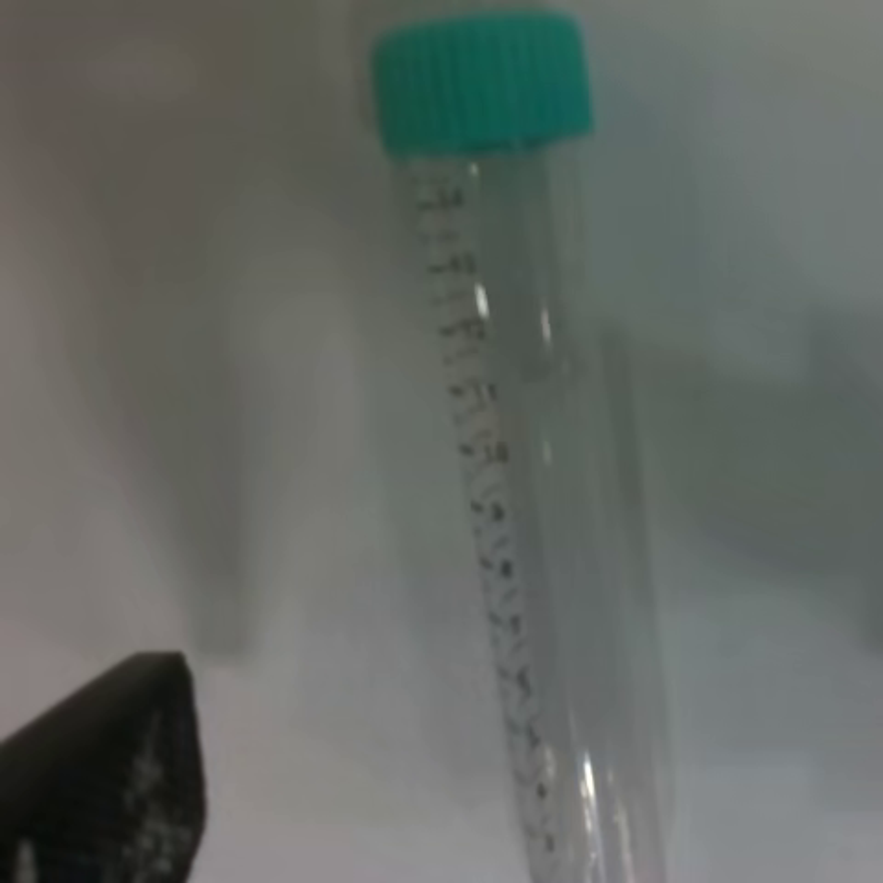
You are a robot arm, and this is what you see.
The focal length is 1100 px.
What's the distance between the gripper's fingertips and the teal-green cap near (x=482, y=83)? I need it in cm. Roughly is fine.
7 centimeters
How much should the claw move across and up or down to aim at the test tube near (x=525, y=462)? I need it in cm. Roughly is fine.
1 centimeter left; 2 centimeters up
